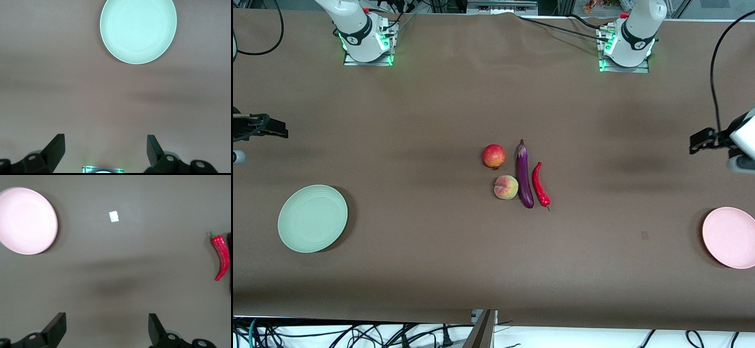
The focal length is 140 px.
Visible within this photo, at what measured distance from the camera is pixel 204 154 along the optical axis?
602 mm

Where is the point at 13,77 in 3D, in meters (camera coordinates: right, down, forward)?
(-0.375, -0.034, 0.502)

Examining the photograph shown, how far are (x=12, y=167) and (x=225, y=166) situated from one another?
2.695 feet

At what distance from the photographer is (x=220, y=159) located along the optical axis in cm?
60.8

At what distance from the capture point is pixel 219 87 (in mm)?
493

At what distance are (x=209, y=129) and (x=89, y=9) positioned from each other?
62.7 centimetres

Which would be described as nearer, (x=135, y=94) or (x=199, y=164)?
(x=199, y=164)

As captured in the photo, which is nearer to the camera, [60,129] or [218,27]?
[218,27]

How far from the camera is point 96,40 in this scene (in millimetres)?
450

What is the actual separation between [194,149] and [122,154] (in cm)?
31.0

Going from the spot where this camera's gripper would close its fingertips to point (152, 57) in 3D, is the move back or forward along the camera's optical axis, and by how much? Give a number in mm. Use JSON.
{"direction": "forward", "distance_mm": 288}

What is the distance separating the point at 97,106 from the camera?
53.4 cm

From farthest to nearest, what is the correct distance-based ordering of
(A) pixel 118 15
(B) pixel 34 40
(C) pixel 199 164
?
1. (B) pixel 34 40
2. (A) pixel 118 15
3. (C) pixel 199 164

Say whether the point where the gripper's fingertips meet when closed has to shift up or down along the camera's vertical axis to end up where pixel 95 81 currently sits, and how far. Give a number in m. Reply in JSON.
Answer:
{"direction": "up", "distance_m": 0.082}

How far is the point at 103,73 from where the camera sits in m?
0.49

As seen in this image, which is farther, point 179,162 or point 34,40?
point 34,40

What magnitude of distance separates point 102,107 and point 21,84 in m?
0.31

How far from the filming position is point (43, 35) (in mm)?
449

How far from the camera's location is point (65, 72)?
490 millimetres

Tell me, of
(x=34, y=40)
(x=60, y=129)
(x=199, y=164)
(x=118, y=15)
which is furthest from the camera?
(x=60, y=129)

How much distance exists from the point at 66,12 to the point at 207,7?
0.42 m

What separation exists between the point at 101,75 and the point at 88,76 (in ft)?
0.15

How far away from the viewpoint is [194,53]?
0.46 meters

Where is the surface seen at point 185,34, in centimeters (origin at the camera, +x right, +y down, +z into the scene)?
(21.7, -16.5, 43.6)

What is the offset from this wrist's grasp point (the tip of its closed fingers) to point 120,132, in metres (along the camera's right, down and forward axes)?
(0.027, 0.127, 0.409)

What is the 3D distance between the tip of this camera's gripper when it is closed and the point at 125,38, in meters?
0.35

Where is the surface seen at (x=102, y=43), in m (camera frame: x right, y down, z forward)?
(-0.046, -0.143, 0.453)
